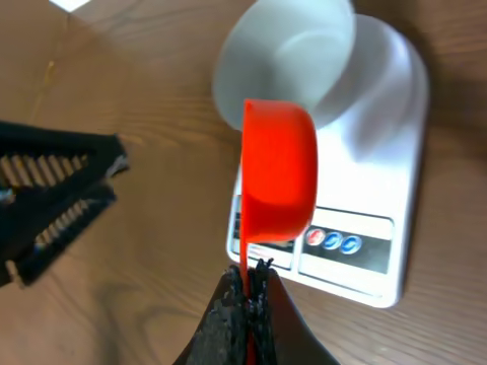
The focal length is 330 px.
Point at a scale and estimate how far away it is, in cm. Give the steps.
Position in the image: (343, 259)
Opposite edges: (318, 288), (405, 39)
Size in the image = √((405 − 318)² + (288 − 39)²) = 264 px
Physical size ≈ 19.1 cm
Depth = focal length × physical size / size in the image = 330 × 19.1 / 264 = 23.9 cm
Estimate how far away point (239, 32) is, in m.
0.274
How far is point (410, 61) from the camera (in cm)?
22.5
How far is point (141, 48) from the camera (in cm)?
55.0
